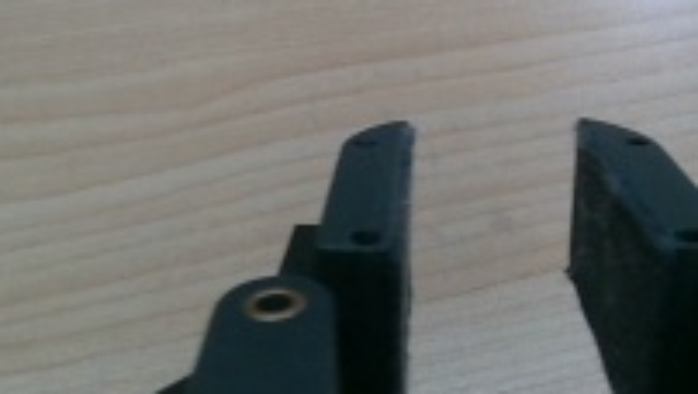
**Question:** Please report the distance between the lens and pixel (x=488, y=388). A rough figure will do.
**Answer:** I'd estimate 16 cm.

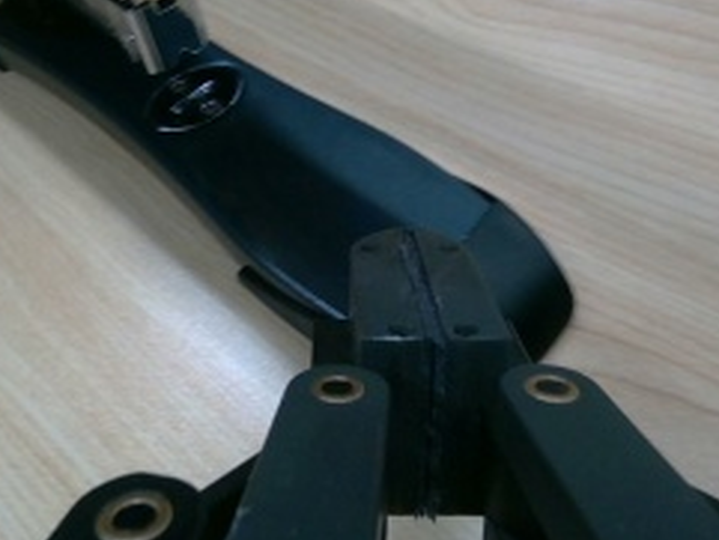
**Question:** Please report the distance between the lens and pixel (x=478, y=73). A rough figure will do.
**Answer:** I'd estimate 19 cm.

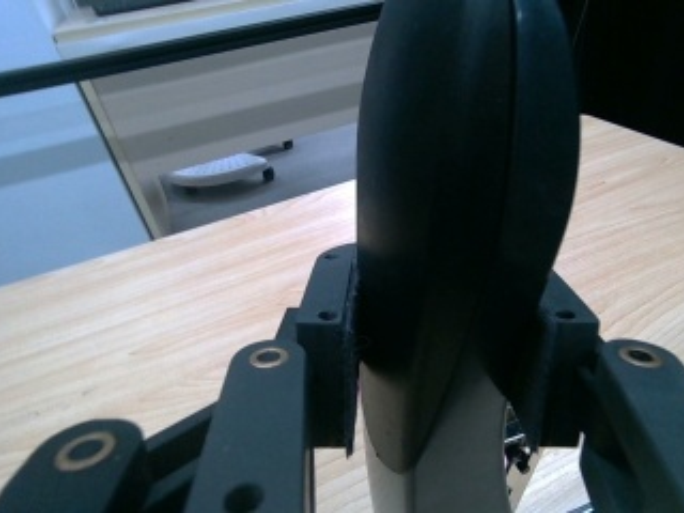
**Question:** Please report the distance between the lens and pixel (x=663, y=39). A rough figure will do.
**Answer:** I'd estimate 111 cm.

